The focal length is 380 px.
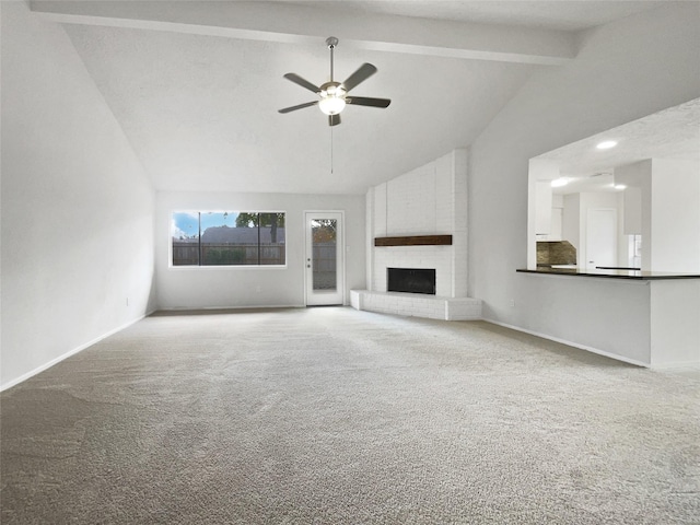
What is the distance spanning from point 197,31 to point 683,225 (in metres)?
6.39

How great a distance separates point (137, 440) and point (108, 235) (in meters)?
3.86

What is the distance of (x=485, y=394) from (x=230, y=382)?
2.05m

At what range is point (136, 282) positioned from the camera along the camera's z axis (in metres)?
6.21

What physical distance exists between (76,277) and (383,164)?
4.94 meters

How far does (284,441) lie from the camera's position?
84.0 inches

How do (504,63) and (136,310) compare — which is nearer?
(504,63)

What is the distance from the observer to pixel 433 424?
233 centimetres

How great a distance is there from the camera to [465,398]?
275cm

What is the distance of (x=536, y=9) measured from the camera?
11.9 feet

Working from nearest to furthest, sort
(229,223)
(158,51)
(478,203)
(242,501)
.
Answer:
(242,501)
(158,51)
(478,203)
(229,223)

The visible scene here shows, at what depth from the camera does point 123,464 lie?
74.7 inches

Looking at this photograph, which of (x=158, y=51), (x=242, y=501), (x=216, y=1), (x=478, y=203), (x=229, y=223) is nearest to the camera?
(x=242, y=501)

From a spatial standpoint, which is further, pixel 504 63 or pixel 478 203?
pixel 478 203

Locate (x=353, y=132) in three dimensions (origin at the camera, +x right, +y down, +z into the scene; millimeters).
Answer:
(60, -2018, 5848)

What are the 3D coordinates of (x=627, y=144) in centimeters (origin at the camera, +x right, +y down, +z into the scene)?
(321, -136, 434)

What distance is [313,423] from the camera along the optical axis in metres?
2.36

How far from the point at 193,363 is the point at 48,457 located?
1.76m

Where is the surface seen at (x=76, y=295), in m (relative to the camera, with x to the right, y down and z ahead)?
(-3.04, 0.37, 4.17)

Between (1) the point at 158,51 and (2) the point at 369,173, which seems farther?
(2) the point at 369,173

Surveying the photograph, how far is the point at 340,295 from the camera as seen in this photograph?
322 inches

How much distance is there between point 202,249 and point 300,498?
6913 mm

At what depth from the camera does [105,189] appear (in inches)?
197
